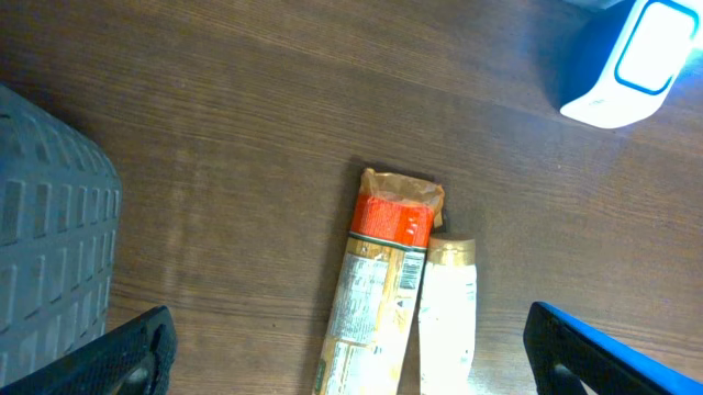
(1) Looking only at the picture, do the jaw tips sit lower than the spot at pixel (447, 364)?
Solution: no
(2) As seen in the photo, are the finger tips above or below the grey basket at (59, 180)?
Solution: below
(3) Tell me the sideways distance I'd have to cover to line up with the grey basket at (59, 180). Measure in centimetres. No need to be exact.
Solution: left by 16 cm
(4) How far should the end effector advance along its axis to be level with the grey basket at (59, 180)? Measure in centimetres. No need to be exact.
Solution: 10 cm
